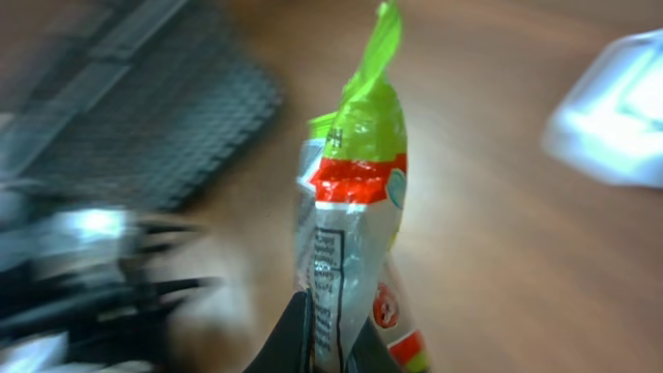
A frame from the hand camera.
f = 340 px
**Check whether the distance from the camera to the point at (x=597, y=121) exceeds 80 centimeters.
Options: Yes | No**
No

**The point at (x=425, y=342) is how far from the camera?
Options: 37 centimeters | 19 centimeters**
37 centimeters

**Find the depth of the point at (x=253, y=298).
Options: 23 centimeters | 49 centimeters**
49 centimeters

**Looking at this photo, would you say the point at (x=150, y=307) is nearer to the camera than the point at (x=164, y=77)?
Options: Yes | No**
Yes

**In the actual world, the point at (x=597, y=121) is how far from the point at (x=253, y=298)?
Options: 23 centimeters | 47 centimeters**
47 centimeters

